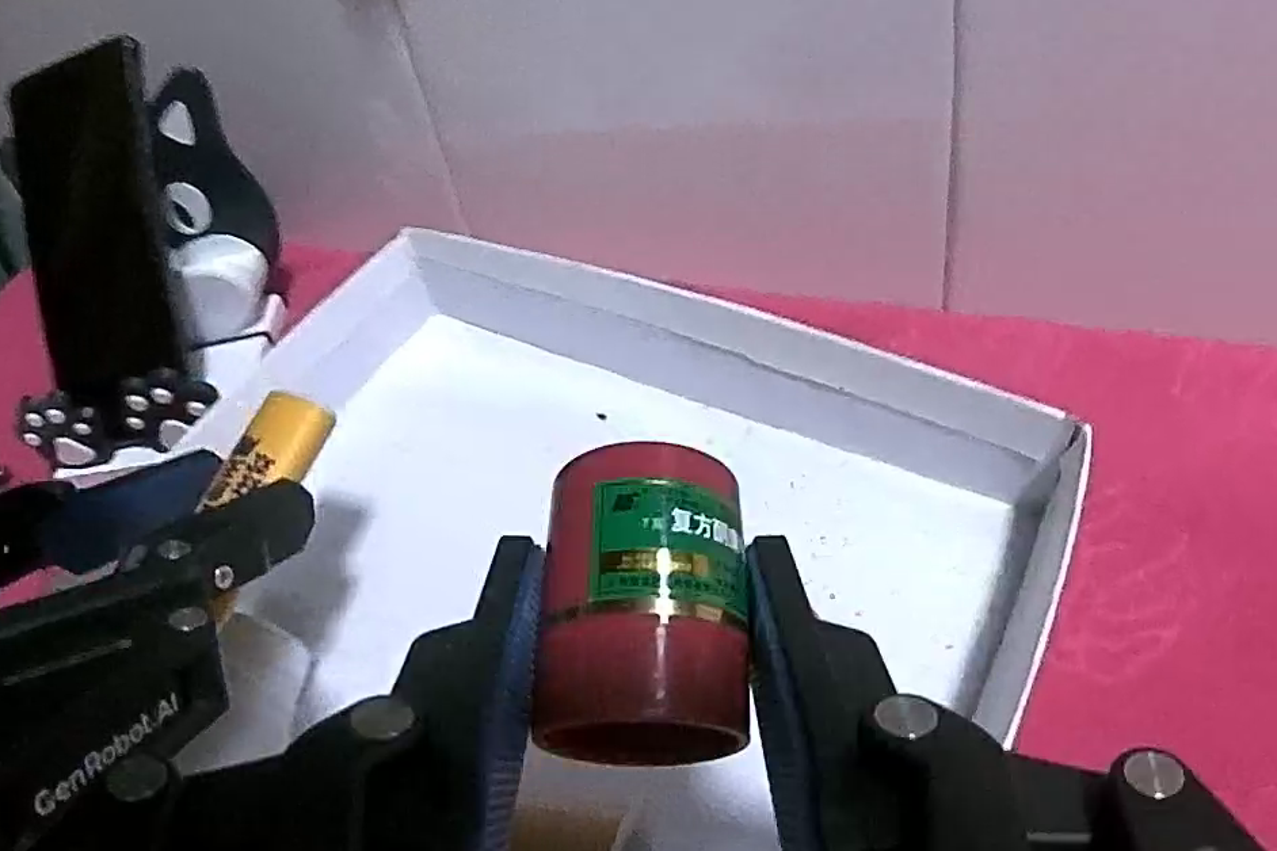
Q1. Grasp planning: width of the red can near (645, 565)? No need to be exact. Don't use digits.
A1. three centimetres

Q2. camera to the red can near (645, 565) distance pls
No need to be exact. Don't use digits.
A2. ten centimetres

